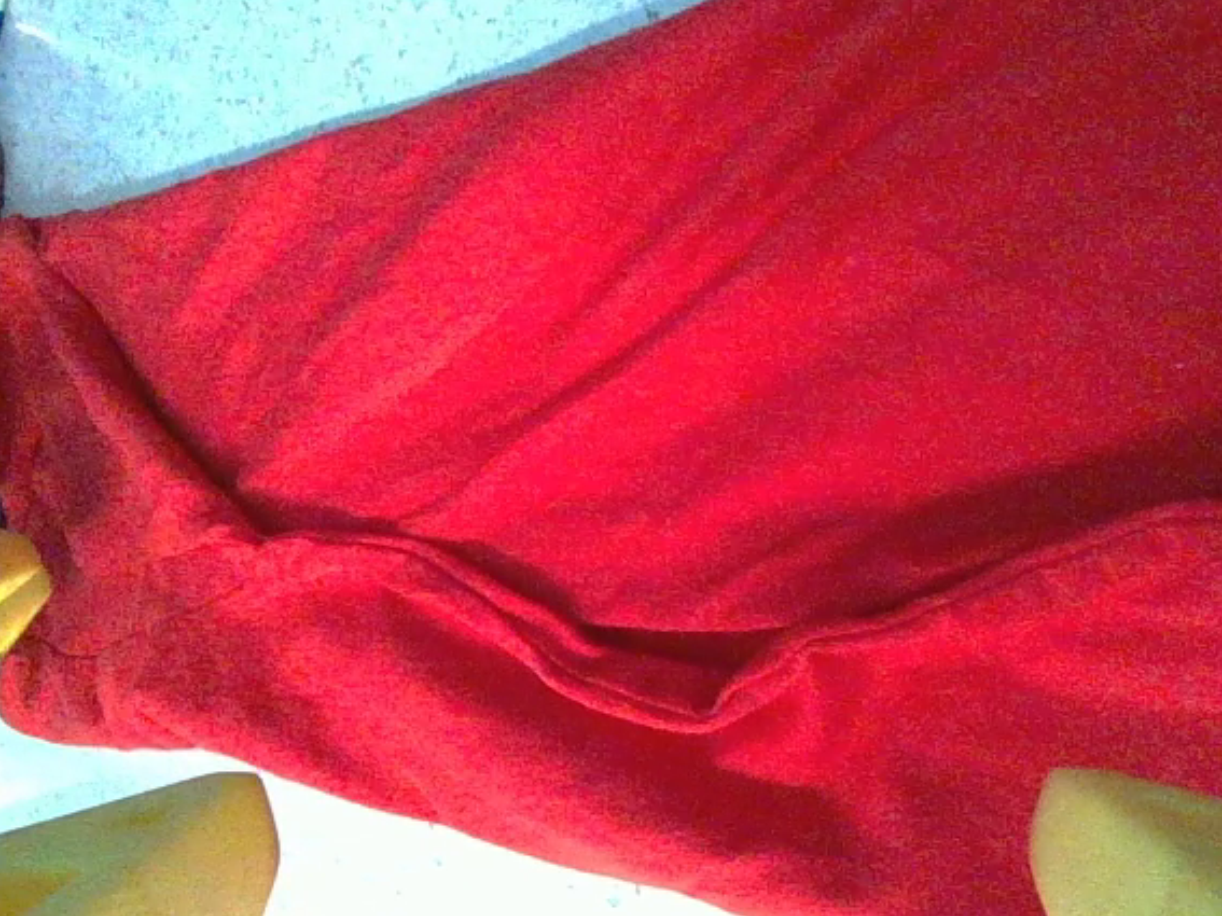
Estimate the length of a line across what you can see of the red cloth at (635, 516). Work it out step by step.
Physical size ≈ 18.9 cm
Edge pixels: (635, 35), (635, 878)
Size in the image = 878 − 35 = 843 px
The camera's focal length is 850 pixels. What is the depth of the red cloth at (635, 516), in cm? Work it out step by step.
Distance = focal length × physical size ÷ size in the image = 850 × 18.9 ÷ 843 = 19.1 cm
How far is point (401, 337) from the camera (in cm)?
23.6
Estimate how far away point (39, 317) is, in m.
0.342
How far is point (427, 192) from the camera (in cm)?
22.5
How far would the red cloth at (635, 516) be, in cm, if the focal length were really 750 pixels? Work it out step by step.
Distance = focal length × physical size ÷ size in the image = 750 × 18.9 ÷ 843 = 16.8 cm
